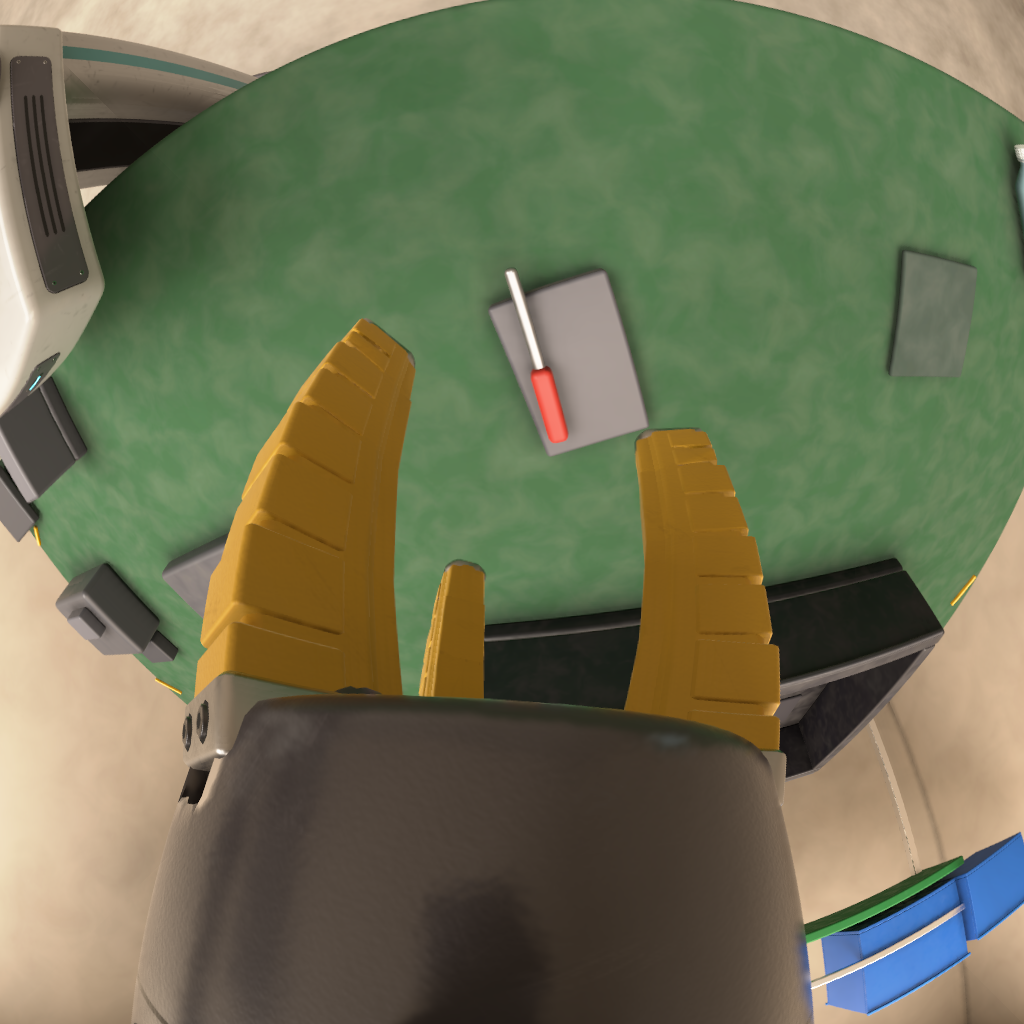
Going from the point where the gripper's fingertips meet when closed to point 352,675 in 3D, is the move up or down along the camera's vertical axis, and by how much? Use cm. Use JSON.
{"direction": "down", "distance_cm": 3.1}

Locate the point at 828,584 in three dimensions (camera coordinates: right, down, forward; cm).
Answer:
(44.9, 10.3, 50.6)

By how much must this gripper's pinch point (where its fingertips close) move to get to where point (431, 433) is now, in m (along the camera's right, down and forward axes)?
(-0.074, -0.064, 0.277)

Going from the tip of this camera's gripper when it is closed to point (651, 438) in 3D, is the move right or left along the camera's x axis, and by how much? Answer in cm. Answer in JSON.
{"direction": "right", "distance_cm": 4.3}

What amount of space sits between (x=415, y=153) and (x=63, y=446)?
58.0cm

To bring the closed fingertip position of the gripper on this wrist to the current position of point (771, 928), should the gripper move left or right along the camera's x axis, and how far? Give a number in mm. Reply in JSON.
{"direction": "right", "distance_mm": 24}

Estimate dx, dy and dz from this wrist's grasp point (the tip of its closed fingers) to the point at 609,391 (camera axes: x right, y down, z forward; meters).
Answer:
(0.087, -0.093, 0.227)

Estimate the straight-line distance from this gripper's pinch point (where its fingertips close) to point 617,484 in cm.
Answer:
32.9

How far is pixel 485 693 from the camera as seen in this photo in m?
0.499

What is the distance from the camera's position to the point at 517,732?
0.029 metres

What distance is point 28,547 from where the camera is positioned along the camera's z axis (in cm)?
115.2

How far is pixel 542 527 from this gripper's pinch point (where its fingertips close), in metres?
0.349

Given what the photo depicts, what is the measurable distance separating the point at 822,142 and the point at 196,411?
2.218ft

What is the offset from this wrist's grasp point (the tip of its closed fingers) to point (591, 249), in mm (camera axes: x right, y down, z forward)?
(66, -198, 168)

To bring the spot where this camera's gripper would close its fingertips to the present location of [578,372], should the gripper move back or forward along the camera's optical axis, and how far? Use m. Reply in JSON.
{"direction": "forward", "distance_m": 0.218}

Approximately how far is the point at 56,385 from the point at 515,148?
646mm

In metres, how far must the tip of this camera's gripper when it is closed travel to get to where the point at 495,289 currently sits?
0.257

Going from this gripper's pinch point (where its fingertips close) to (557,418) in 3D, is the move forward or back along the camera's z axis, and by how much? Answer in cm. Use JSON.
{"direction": "forward", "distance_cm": 22.5}

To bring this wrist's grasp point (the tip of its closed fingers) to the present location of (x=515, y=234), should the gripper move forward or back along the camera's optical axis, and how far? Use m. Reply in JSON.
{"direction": "forward", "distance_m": 0.163}

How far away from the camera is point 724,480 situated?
3.87 inches
